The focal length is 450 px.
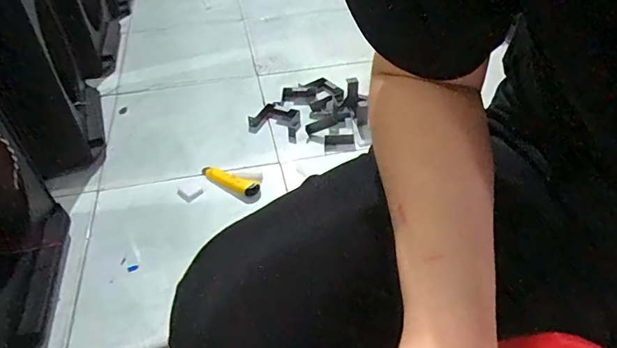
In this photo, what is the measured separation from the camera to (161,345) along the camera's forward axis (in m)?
0.70

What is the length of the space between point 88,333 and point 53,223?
22.0 centimetres

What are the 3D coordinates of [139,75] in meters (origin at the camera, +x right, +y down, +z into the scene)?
(-0.468, -0.272, 1.261)

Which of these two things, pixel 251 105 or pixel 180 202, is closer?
pixel 180 202

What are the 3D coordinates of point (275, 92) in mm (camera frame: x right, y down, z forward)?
(-85, -209, 1170)

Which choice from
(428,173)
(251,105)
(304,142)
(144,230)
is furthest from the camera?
(251,105)

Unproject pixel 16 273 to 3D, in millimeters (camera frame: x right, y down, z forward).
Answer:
(-472, 161, 733)

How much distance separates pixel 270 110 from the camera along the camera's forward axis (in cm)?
113.0

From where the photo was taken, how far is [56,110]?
0.91 metres

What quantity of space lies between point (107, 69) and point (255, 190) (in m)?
0.74

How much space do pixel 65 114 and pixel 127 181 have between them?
0.21m

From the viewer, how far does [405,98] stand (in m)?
0.34

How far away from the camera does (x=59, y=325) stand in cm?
75.0

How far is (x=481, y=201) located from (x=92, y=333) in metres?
0.70

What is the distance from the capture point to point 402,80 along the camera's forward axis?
0.34 m

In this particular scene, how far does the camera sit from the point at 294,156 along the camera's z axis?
1.04m

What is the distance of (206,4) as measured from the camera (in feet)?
5.02

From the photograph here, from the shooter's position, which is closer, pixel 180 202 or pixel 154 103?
pixel 180 202

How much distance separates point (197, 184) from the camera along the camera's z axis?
956 mm

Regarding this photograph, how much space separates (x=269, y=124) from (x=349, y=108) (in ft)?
0.65

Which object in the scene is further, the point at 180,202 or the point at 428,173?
the point at 180,202

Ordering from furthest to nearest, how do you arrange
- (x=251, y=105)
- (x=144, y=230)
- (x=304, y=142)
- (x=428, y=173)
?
1. (x=251, y=105)
2. (x=304, y=142)
3. (x=144, y=230)
4. (x=428, y=173)

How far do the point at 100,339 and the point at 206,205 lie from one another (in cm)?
30.8
